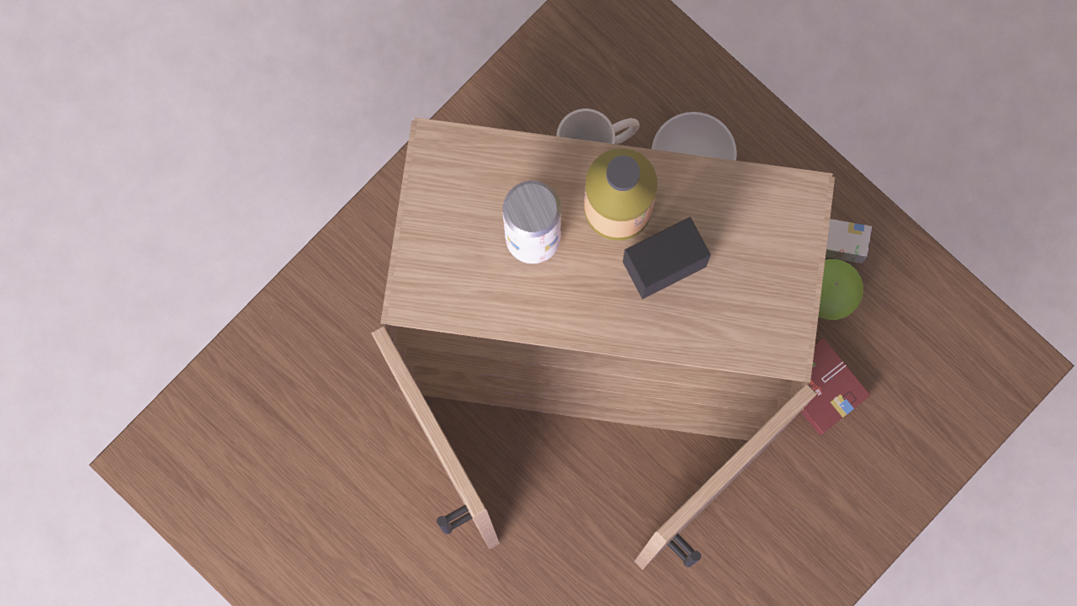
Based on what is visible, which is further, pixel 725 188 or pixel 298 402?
pixel 298 402

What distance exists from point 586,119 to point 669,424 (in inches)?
14.90

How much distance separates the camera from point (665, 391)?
2.351 metres

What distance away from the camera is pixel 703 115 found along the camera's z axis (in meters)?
2.651

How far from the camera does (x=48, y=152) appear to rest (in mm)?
3640

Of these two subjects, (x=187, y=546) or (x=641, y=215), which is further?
(x=187, y=546)

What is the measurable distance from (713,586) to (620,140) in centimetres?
54.6

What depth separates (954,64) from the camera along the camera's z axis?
3.657m

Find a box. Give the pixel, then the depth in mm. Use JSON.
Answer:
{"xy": [831, 389], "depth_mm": 2599}

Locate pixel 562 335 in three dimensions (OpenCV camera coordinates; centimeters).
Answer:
(2.3, 3.1, 209.0)

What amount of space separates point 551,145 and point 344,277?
0.599 m

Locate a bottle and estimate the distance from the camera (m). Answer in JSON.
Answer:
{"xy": [619, 194], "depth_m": 1.981}

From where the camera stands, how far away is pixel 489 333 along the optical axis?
2.091 meters

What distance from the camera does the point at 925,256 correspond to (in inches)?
104.47

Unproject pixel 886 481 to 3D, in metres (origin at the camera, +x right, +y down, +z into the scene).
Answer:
(0.416, 0.213, 2.608)

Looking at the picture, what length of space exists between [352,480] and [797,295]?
733 mm

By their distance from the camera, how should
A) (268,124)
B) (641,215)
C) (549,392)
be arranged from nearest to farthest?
1. (641,215)
2. (549,392)
3. (268,124)

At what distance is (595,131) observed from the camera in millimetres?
2655

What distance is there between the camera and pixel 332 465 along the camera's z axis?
261.5cm
